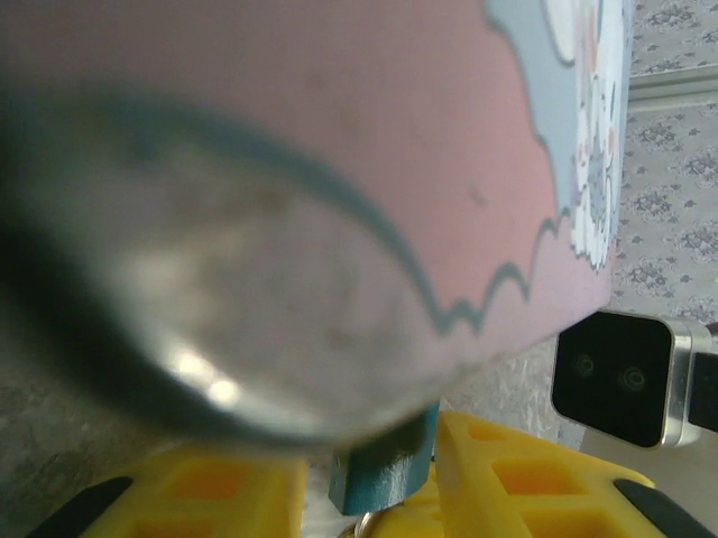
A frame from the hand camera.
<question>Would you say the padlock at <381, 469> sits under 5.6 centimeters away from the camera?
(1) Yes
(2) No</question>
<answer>2</answer>
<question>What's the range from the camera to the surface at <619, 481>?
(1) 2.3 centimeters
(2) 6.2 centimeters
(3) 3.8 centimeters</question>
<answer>2</answer>
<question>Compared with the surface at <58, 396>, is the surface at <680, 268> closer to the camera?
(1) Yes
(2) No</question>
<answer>2</answer>
